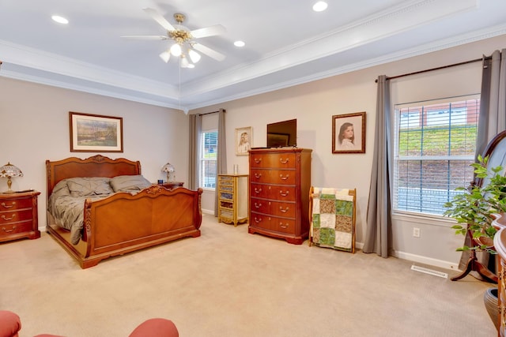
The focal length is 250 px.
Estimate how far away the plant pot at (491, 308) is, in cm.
174.4
